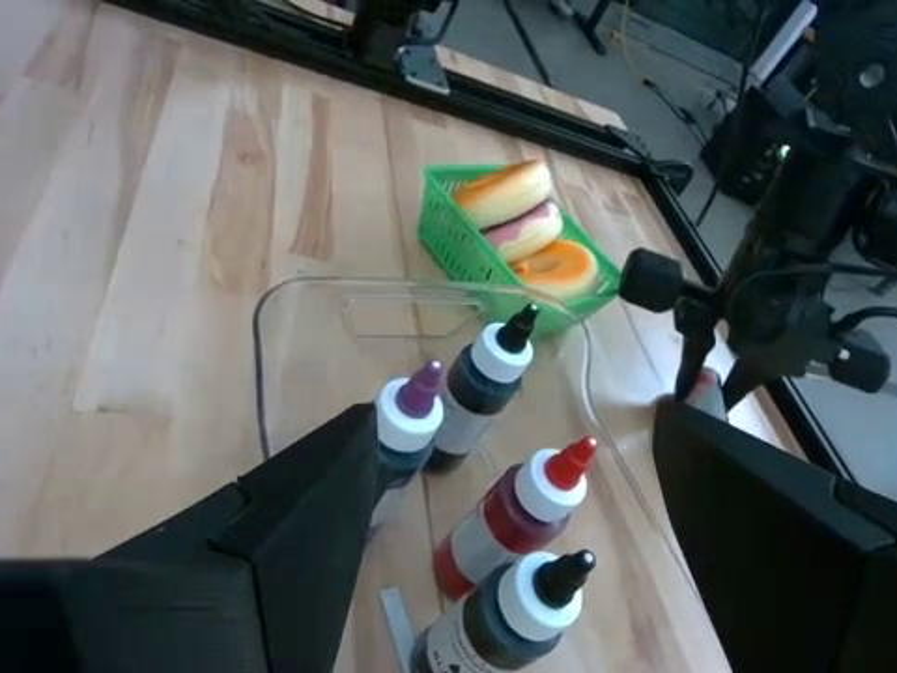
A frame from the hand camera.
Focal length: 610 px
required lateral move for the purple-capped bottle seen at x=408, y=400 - left
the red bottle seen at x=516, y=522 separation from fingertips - 158 millimetres
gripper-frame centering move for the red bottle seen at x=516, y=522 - 7 millimetres right / 108 millimetres down
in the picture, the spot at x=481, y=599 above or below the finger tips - below
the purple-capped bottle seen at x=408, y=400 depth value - 237 millimetres
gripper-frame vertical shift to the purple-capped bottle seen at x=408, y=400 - 53 millimetres down
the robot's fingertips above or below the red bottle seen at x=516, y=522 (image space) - above
